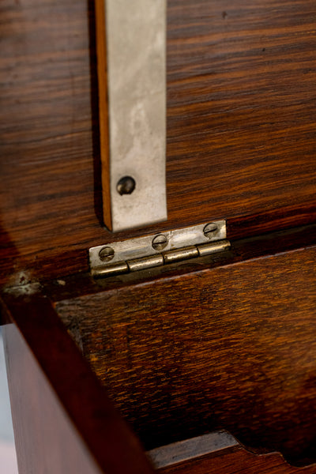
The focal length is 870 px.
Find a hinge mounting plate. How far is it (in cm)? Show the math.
Position in the image: (159, 249)
Endpoints: (91, 263), (225, 235)
Size in pixels = √((225 - 91)² + (263 - 235)²) = 137 px
Actual size ≈ 4.9 cm
Distance from the camera = focal length · actual size / size in pixels = 870 · 4.9 / 137 = 31.1 cm
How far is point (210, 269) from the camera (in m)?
0.31
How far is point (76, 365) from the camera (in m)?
0.26
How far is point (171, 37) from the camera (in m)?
0.28
